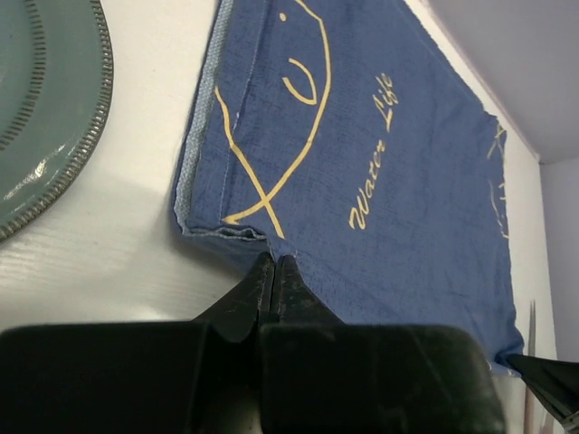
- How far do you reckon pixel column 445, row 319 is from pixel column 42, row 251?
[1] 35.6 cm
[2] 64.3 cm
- [1]
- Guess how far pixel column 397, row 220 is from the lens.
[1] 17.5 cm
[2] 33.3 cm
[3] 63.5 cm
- [2]
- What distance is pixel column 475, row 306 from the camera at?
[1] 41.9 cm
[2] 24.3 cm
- [1]
